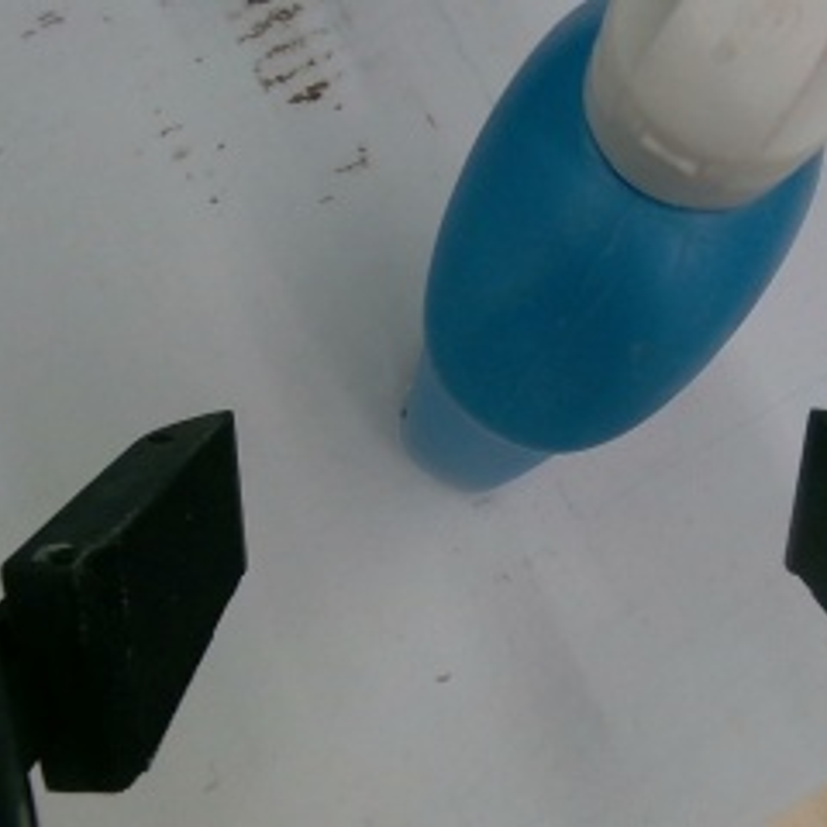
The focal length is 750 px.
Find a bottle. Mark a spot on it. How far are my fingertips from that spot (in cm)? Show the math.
Where the fingertips would meet: at (506, 456), depth ≈ 11.2 cm
Bottle: at (632, 194), depth ≈ 10.0 cm
Ahead = object depth - fingertip depth = 10.0 - 11.2 = -1.2 cm
Right of the fingertips ≈ 1.6 cm
Down from the fingertips ≈ -3.6 cm
Total distance = √(ahead² + right² + down²) = √((-1.2)² + 1.6² + (-3.6)²) = 4.1 cm
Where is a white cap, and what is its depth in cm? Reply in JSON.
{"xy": [725, 80], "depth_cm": 8.4}
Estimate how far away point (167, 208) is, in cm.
27.5
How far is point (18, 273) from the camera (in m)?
0.267
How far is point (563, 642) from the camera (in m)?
0.261
